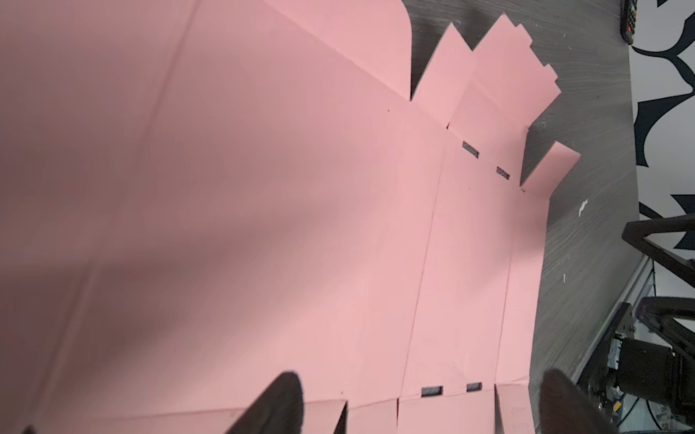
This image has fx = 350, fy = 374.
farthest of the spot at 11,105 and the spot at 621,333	spot at 621,333
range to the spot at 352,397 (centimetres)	17.3
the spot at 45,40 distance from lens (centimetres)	11.1
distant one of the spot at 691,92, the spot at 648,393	spot at 691,92
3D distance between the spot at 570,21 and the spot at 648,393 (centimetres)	40.7
